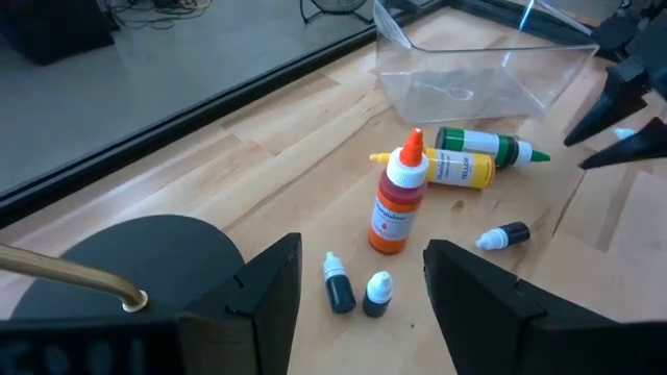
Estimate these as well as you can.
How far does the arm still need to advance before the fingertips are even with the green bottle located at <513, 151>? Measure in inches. 10.6 in
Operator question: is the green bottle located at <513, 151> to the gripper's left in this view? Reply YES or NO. NO
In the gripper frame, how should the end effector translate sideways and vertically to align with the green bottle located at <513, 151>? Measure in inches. 7.3 in to the right / 1.2 in down
